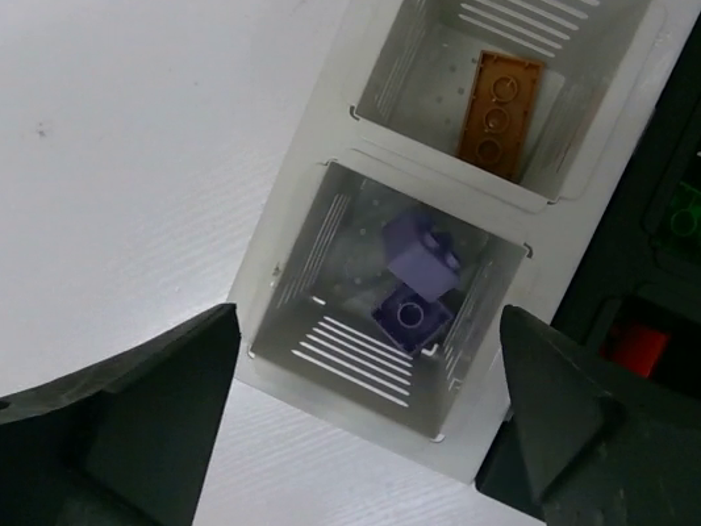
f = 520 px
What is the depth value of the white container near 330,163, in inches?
7 in.

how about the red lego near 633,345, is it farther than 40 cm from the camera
No.

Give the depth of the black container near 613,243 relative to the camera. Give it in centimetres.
17 cm.

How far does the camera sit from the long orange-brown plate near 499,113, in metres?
0.26 m.

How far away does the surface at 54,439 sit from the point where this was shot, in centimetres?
7 cm.

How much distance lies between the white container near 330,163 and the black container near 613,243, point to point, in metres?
0.10 m.

